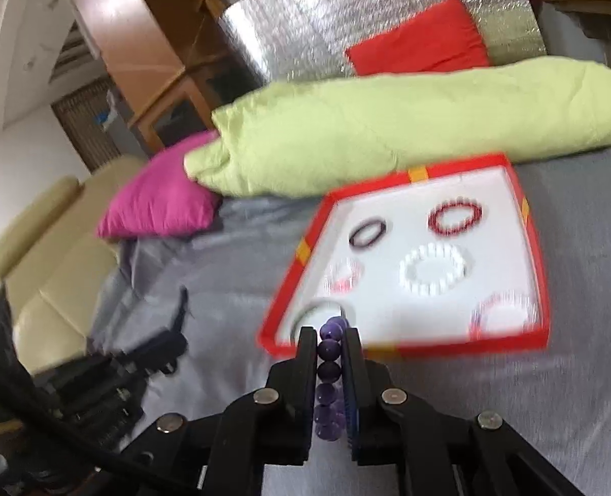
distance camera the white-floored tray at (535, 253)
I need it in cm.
21.0 cm.
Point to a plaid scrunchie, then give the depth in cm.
Not in view.
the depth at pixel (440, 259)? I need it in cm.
28.8 cm.
